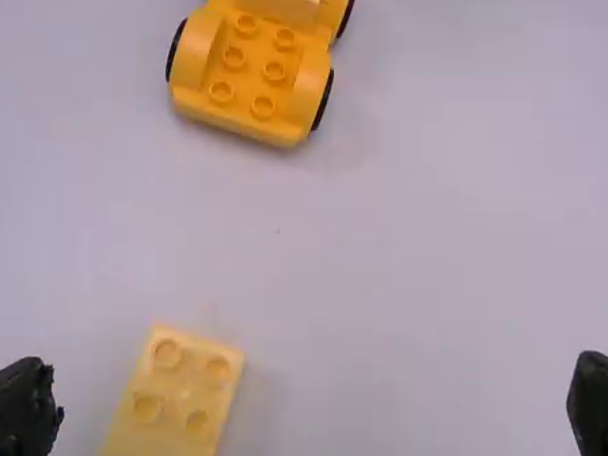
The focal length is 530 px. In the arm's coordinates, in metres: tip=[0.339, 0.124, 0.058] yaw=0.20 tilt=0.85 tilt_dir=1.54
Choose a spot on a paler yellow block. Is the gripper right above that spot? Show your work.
Paler yellow block: at (168, 421)
Spot straight below the gripper: (241, 391)
Offset right in the picture ≈ -0.024 m
Offset up in the picture ≈ -0.009 m
Picture right, in the arm's axes = (cos(yaw), sin(yaw)) = (cos(0.20), sin(0.20)) = (0.980, 0.199)
Picture up, in the arm's axes = (-sin(yaw), cos(yaw)) = (-0.199, 0.980)
Move = offset right × picture right + offset up × picture up = -0.024 × (0.980, 0.199) + (-0.009) × (-0.199, 0.980) = (-0.022, -0.014) m
Target = tip + move = (0.339, 0.124) + (-0.022, -0.014) = (0.317, 0.110) m
Length of the move = √((-0.022)² + (-0.014)²) = 0.026 m
Lined up (within 0.02 m)? 0.026 ≥ 0.02, so no
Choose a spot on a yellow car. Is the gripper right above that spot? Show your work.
Yellow car: at (247, 69)
Spot straight below the gripper: (241, 391)
Offset right in the picture ≈ -0.006 m
Offset up in the picture ≈ 0.112 m
Picture right, in the arm's axes = (cos(yaw), sin(yaw)) = (cos(0.20), sin(0.20)) = (0.980, 0.199)
Picture up, in the arm's axes = (-sin(yaw), cos(yaw)) = (-0.199, 0.980)
Move = offset right × picture right + offset up × picture up = -0.006 × (0.980, 0.199) + 0.112 × (-0.199, 0.980) = (-0.028, 0.109) m
Target = tip + move = (0.339, 0.124) + (-0.028, 0.109) = (0.311, 0.233) m
Length of the move = √((-0.028)² + 0.109²) = 0.113 m
Lined up (within 0.02 m)? 0.113 ≥ 0.02, so no
